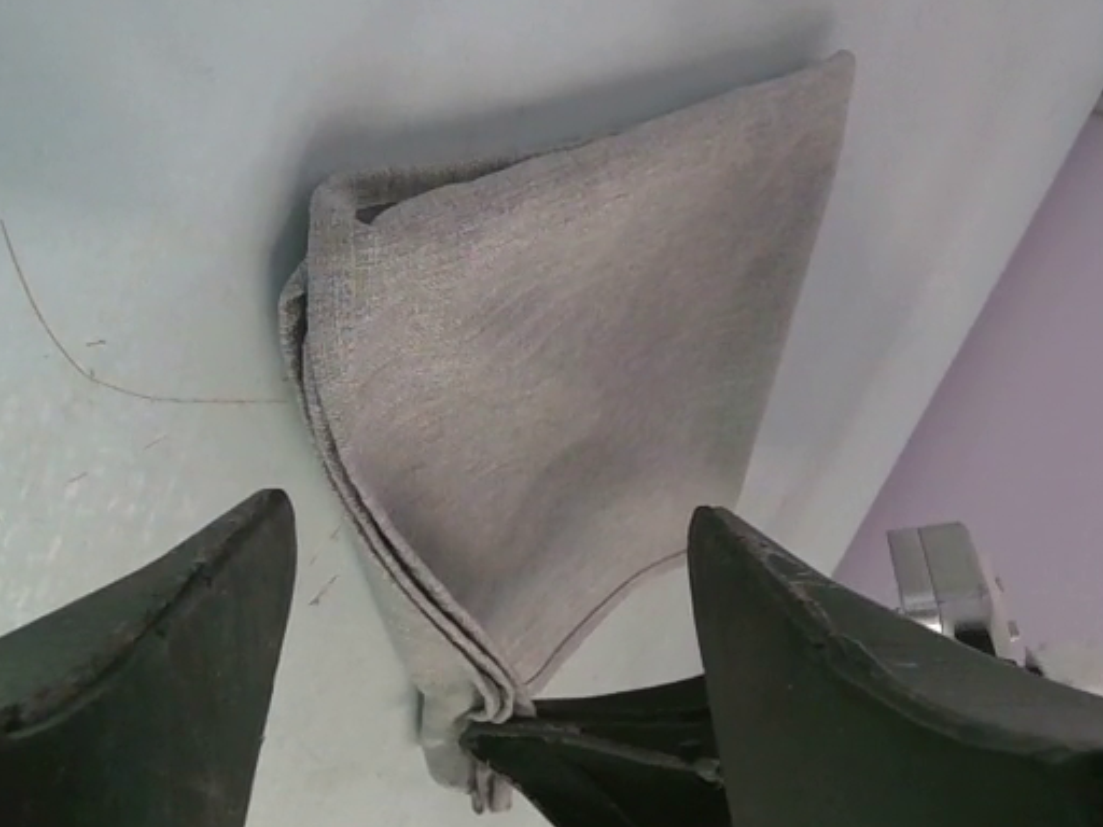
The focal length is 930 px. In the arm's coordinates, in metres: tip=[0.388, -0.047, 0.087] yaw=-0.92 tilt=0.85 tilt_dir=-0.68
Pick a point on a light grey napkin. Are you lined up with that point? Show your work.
Light grey napkin: pixel (537, 302)
Spot straight below the gripper: (214, 341)
Offset right in the image ≈ 0.092 m
Offset up in the image ≈ -0.032 m (measured parallel to the ground, though from here the point appears above the landing spot)
Image right, in the arm's axes = (cos(yaw), sin(yaw)) = (cos(-0.92), sin(-0.92)) = (0.606, -0.796)
Image up, in the arm's axes = (-sin(yaw), cos(yaw)) = (0.796, 0.606)
Move = offset right * image right + offset up * image up = 0.092 * (0.606, -0.796) + (-0.032) * (0.796, 0.606) = (0.030, -0.093) m
Target = tip + move = (0.388, -0.047) + (0.030, -0.093) = (0.418, -0.140) m
Distance to move = sqrt(0.030^2 + (-0.093)^2) = 0.098 m
Lined up (within 0.02 m)? 0.098 >= 0.02, so no
